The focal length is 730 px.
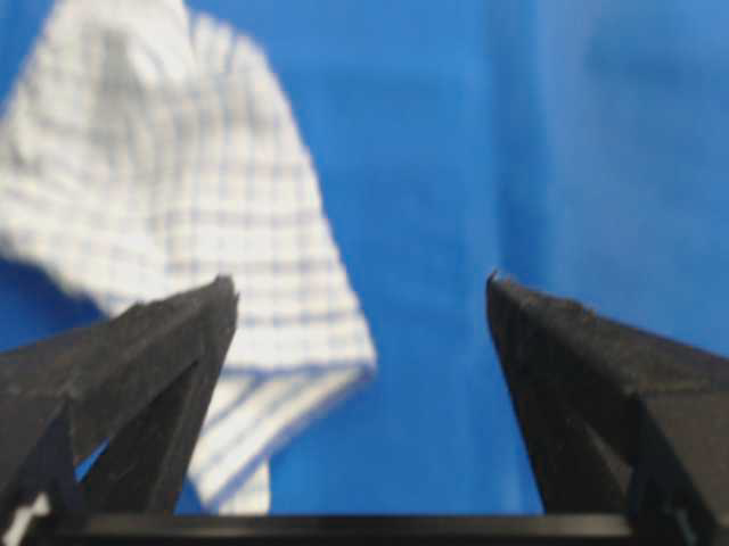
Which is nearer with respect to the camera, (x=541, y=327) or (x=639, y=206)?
(x=541, y=327)

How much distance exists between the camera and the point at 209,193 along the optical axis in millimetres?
387

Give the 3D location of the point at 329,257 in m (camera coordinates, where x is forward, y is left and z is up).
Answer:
(0.383, 0.012, 0.005)

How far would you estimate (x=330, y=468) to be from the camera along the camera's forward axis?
35.3 centimetres

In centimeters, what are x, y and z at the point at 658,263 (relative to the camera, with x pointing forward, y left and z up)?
(40.2, -17.1, 0.2)

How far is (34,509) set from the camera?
0.286ft

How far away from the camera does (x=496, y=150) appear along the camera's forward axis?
16.62 inches

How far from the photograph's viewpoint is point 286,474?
352 millimetres

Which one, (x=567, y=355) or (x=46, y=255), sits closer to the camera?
(x=567, y=355)

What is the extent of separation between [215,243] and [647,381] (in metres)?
0.304

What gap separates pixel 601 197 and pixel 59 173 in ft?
0.993

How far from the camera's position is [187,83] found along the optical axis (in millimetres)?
405

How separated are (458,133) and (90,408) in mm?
357

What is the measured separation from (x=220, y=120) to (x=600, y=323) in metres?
0.312

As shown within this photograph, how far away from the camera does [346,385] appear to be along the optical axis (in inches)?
14.39

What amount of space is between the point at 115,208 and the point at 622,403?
13.44 inches

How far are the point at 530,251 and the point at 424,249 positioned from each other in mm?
59

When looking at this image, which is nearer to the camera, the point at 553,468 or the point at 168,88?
the point at 553,468

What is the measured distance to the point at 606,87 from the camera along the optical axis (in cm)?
44.1

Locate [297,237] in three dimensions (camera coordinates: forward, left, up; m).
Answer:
(0.381, 0.028, 0.016)

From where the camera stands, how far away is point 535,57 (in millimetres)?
446
